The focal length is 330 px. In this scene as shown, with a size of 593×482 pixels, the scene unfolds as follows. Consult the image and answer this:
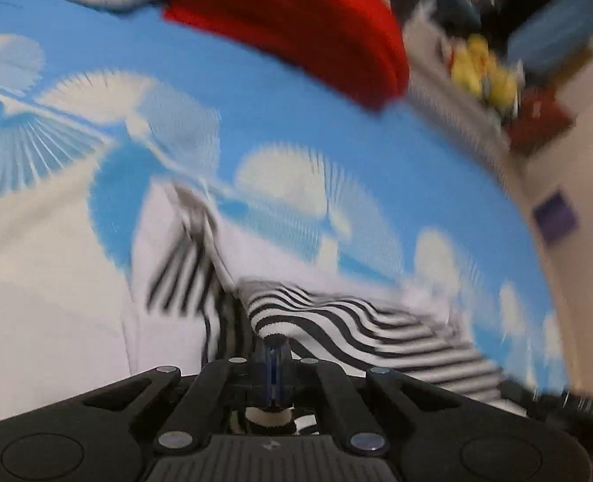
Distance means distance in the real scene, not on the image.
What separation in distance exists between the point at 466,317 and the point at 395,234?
0.638 ft

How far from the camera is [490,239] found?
745 millimetres

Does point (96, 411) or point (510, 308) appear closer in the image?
point (96, 411)

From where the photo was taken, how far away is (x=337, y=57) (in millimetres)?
602

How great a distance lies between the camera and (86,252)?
0.786ft

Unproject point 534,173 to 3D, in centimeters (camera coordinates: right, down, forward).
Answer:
(111.2, -33.4, 121.0)

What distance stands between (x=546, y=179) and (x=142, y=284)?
158.6 centimetres

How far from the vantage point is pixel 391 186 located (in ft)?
1.880

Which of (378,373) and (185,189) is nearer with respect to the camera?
(378,373)

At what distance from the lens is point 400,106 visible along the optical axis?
0.866 meters

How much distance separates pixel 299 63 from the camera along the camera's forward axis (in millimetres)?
633

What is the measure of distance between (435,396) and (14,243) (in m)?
0.309

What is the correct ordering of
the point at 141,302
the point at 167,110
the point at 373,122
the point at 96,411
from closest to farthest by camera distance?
the point at 96,411 < the point at 141,302 < the point at 167,110 < the point at 373,122

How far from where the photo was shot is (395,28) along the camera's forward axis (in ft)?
1.923

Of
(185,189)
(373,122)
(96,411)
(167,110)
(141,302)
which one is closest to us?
(96,411)

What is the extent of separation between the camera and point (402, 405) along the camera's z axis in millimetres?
73

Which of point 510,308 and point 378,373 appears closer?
point 378,373

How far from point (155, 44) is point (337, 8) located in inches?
13.15

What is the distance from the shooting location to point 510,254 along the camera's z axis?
2.575 ft

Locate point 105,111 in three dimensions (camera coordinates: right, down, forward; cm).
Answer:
(-22.8, -16.4, 32.9)

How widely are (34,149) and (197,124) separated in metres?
0.209

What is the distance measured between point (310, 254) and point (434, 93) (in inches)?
41.90

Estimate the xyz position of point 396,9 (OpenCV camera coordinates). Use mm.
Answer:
(267, -602, 665)
